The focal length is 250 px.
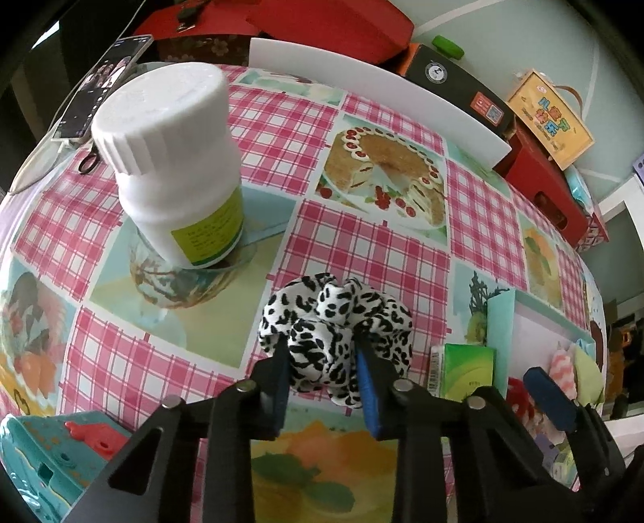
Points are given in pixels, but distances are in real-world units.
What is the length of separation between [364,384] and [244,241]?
108 millimetres

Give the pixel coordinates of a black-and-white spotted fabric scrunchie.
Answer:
(334, 322)

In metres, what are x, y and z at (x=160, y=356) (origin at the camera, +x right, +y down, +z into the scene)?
(-0.089, 0.045, 0.112)

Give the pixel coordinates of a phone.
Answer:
(105, 77)

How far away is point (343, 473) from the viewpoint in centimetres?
11.1

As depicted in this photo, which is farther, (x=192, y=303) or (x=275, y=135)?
(x=275, y=135)

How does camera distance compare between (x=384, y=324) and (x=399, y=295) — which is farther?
(x=399, y=295)

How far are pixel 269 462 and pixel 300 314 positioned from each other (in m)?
0.086

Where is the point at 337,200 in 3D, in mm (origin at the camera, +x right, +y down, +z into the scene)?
(12, -55, 171)

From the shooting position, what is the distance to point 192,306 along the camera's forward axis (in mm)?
127

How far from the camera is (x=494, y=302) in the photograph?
16.4cm

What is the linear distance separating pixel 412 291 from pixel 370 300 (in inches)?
2.05

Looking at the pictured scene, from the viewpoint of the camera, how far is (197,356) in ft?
0.387

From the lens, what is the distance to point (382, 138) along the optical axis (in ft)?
0.678

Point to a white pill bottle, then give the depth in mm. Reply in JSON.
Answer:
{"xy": [173, 169], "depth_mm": 63}

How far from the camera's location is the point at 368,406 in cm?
7.6

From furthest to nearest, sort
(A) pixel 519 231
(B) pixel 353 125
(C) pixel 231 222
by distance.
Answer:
(A) pixel 519 231
(B) pixel 353 125
(C) pixel 231 222

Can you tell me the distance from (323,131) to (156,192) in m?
0.170

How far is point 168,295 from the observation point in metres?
0.125

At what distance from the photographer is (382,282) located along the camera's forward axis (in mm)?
159
